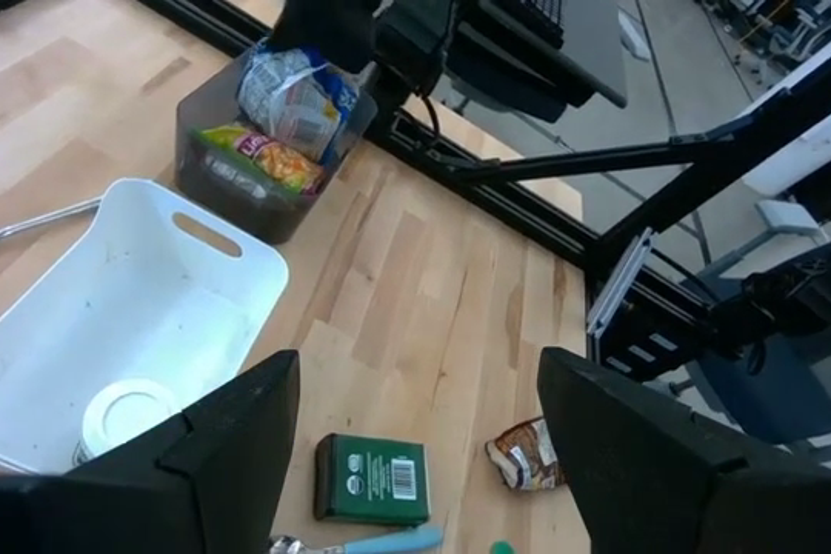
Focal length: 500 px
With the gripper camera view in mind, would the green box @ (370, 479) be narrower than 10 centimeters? yep
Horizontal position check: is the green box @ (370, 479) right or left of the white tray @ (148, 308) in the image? right
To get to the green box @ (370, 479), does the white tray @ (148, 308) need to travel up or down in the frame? down
